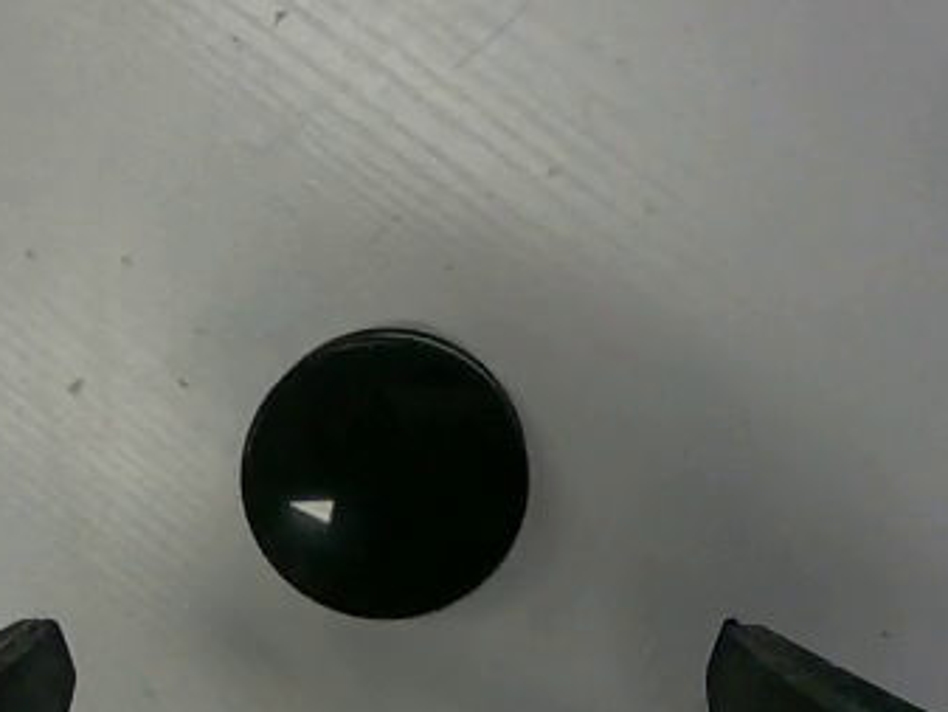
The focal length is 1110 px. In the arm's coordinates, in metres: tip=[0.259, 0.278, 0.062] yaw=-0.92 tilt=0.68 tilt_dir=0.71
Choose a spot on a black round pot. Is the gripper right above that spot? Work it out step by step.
Black round pot: at (386, 477)
Where the gripper would land: (393, 592)
Offset right in the image ≈ -0.001 m
Offset up in the image ≈ 0.018 m
Image right, in the arm's axes = (cos(yaw), sin(yaw)) = (cos(-0.92), sin(-0.92)) = (0.606, -0.796)
Image up, in the arm's axes = (-sin(yaw), cos(yaw)) = (0.796, 0.606)
Move = offset right × image right + offset up × image up = -0.001 × (0.606, -0.796) + 0.018 × (0.796, 0.606) = (0.014, 0.012) m
Target = tip + move = (0.259, 0.278) + (0.014, 0.012) = (0.273, 0.290) m
Distance to move = √(0.014² + 0.012²) = 0.018 m
Lined up (within 0.02 m)? 0.018 < 0.02, so yes
